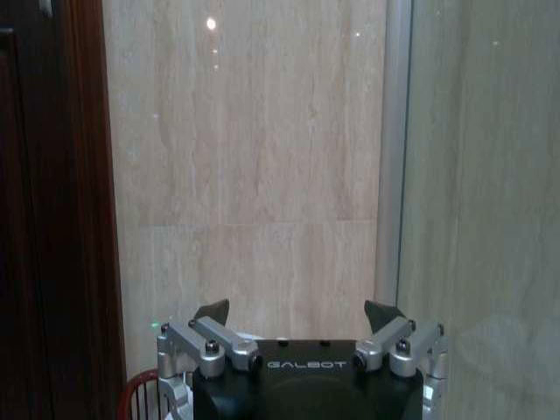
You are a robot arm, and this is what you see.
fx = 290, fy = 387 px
Figure out whether point (514,38) or point (479,388) is nearer the camera. Answer in a sentence.
Answer: Of point (479,388) and point (514,38), nearest the camera position is point (514,38).
Check whether the distance from the camera to point (31,170) is below 130 cm.
Answer: yes
Quick one: depth of point (410,104)? Answer in a sentence.
Answer: Along the camera's viewing axis, point (410,104) is 53.2 cm out.
i need the depth for point (222,210)
Answer in a sentence.
Answer: Point (222,210) sits 53.0 cm from the camera.
the depth at point (17,208)? Answer in a sentence.
Answer: Judging by eye, point (17,208) is 54.9 cm from the camera.
how far point (222,210) from point (479,388)
Answer in a sentence.
Answer: A string stretched from point (222,210) to point (479,388) would measure 44.8 cm.
